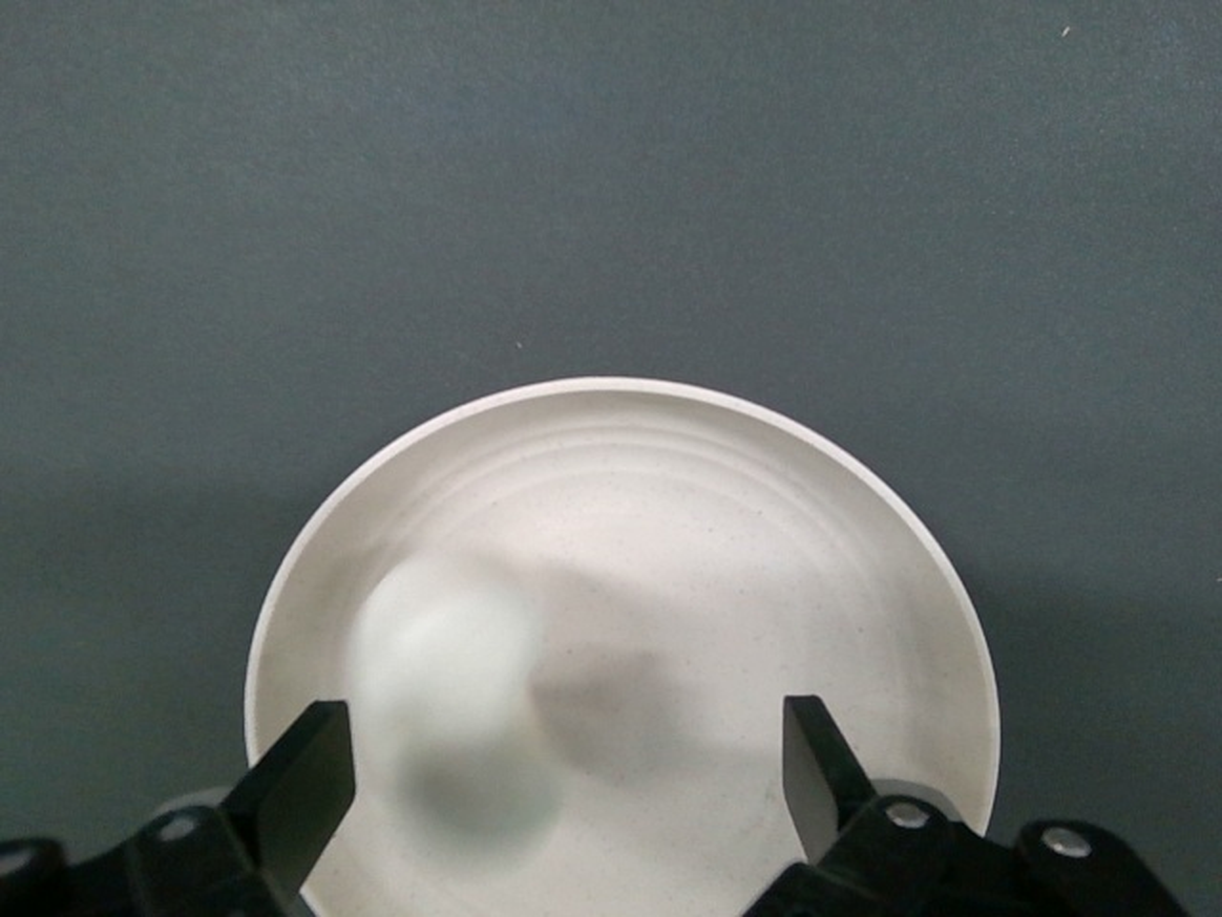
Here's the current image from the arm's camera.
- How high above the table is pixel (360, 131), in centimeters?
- approximately 0.0 centimeters
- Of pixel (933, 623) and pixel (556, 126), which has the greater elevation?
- pixel (933, 623)
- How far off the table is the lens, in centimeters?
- approximately 20.3 centimeters
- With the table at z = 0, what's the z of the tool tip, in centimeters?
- approximately 5.3 centimeters
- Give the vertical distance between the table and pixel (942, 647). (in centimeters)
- approximately 2.2 centimeters
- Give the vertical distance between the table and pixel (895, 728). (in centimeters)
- approximately 1.5 centimeters
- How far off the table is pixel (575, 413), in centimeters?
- approximately 1.6 centimeters
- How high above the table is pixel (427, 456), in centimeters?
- approximately 1.9 centimeters
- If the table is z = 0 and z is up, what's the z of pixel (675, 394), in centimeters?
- approximately 2.0 centimeters
